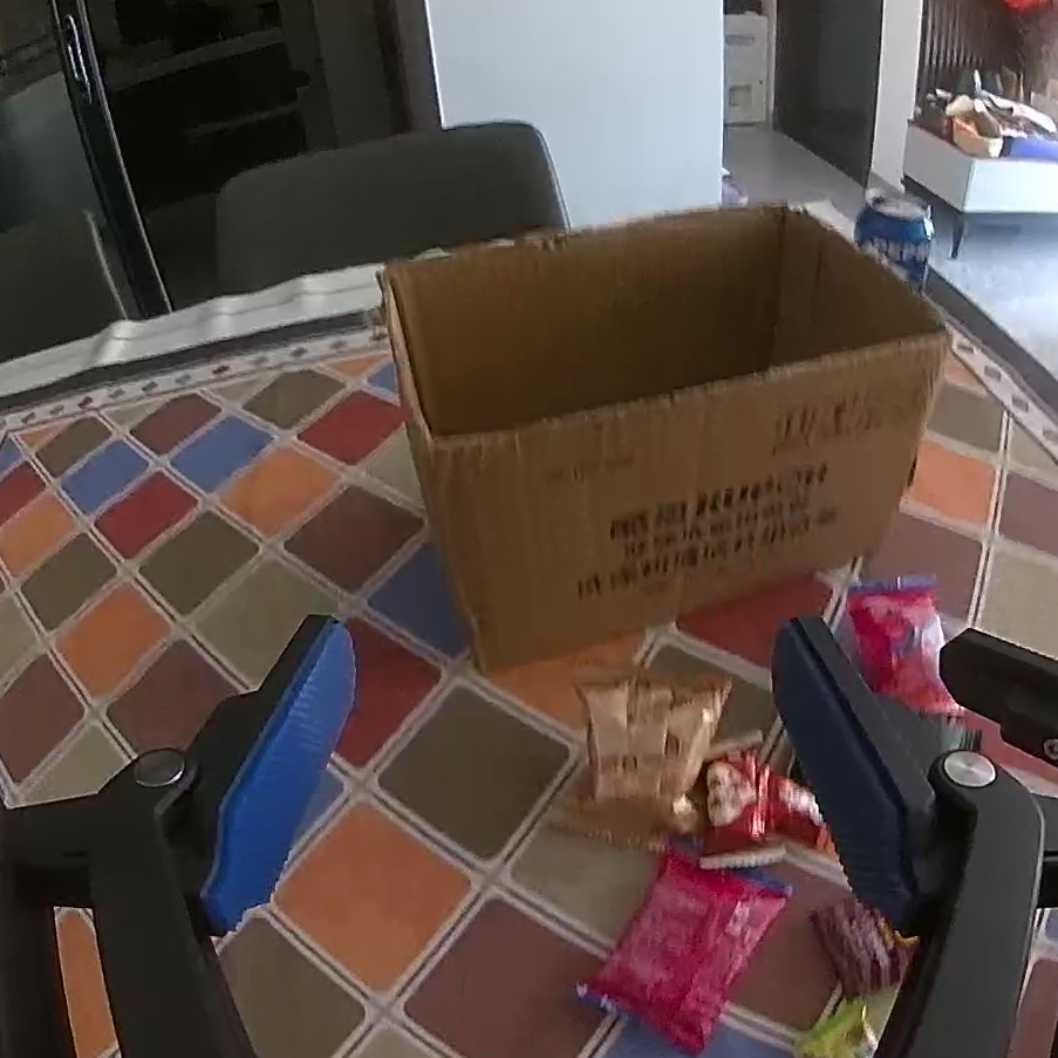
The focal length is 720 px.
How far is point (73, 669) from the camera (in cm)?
34.1
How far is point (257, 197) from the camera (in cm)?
67.9
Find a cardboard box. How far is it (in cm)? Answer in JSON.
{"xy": [659, 417], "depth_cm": 25.5}
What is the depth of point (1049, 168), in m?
1.966
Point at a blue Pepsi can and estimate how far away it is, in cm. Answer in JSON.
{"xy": [893, 226], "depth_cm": 47.5}
